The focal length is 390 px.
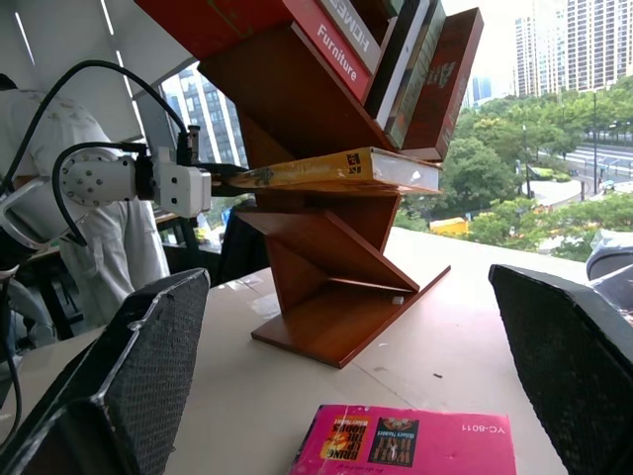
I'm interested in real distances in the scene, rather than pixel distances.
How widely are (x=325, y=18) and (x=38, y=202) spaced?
0.327 metres

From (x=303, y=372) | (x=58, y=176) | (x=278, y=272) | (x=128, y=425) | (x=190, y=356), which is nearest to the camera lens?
(x=128, y=425)

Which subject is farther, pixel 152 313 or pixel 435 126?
pixel 435 126

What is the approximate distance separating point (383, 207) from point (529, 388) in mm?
478

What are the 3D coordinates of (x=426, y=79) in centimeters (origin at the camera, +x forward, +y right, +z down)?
(44.6, 13.2, -18.1)

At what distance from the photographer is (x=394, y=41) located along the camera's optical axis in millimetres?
420

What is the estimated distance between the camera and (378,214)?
1.828 ft

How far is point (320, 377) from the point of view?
1.415 ft

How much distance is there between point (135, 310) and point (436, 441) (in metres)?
0.262

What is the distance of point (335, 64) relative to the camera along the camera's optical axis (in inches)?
13.79

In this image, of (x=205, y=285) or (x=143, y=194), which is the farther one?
(x=143, y=194)

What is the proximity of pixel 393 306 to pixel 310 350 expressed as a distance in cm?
13.9

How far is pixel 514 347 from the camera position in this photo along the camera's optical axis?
0.297 ft

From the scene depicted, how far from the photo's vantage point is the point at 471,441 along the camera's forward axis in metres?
0.260

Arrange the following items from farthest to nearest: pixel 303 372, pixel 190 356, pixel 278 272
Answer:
1. pixel 278 272
2. pixel 303 372
3. pixel 190 356

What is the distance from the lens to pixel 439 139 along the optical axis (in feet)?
1.322

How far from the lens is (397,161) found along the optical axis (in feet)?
1.131

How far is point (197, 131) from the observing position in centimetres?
38.5

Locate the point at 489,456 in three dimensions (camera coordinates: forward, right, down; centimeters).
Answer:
(24.7, 11.4, 14.0)

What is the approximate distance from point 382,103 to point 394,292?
11.49 inches

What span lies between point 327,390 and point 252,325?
21.4 centimetres

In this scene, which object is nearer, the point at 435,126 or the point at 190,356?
the point at 190,356

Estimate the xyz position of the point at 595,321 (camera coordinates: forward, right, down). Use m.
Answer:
(0.066, 0.048, 0.014)
